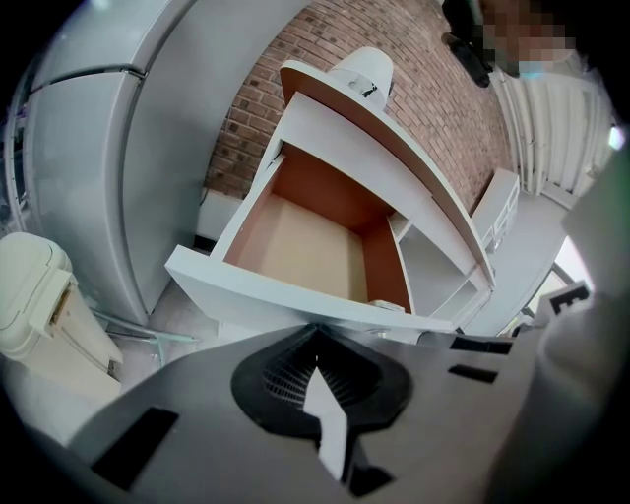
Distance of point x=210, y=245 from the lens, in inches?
I'd say 30.2in.
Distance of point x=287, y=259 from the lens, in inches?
I'd say 10.5in.
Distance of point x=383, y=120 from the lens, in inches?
I'd say 5.6in.
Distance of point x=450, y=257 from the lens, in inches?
I'd say 15.6in.
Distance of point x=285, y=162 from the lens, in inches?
I'd say 10.8in.
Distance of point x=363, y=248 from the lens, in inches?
I'd say 15.5in.
